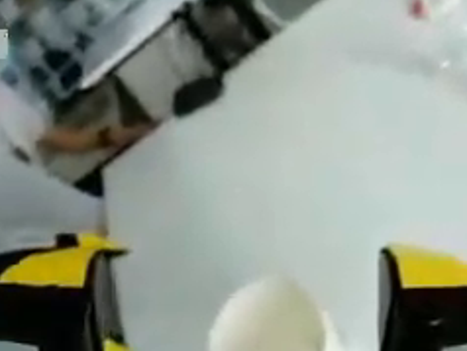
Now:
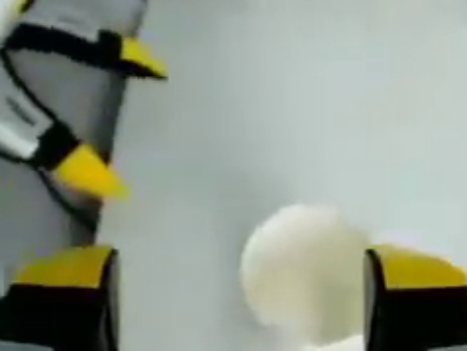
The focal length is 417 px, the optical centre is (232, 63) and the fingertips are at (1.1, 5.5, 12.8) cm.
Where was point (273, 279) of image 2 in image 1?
out of view
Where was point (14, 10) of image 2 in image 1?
out of view
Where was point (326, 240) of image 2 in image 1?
[277, 306]
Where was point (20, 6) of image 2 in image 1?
out of view
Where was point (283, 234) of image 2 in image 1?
[238, 317]
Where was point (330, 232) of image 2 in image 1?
[277, 298]
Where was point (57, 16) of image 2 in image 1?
[19, 239]
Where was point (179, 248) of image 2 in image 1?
out of view
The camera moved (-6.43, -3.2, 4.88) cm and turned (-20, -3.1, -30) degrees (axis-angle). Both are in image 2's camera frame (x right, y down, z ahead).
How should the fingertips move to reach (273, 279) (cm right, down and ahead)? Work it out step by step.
Match in image 1: out of view, so can't triangulate
Estimated depth ≈ 18.1 cm
Right of the camera ≈ 2.0 cm
Down from the camera ≈ 10.5 cm
Offset = (right, down, depth) − fingertips = (2.0, 10.5, 18.1) − (1.1, 5.5, 12.8) = (0.9, 5.0, 5.3) cm
Would the fingertips close on that exact spot? no
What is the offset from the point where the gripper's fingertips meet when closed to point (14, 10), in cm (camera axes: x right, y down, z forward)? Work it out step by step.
Match in image 1: out of view, so can't triangulate
Estimated depth ≈ 20.8 cm
Right of the camera ≈ -12.1 cm
Down from the camera ≈ -2.9 cm
Offset = (right, down, depth) − fingertips = (-12.1, -2.9, 20.8) − (1.1, 5.5, 12.8) = (-13.2, -8.4, 8.0) cm
Would the fingertips close on that exact spot? no
